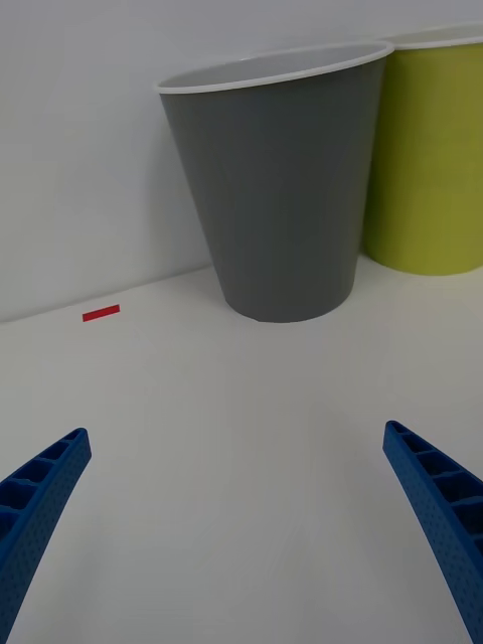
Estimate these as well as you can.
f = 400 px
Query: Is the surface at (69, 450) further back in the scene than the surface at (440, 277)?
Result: No
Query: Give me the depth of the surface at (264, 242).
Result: Roughly 36.3 centimeters
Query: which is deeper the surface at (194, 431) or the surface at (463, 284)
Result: The surface at (463, 284)
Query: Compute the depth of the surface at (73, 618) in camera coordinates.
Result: Roughly 22.4 centimeters
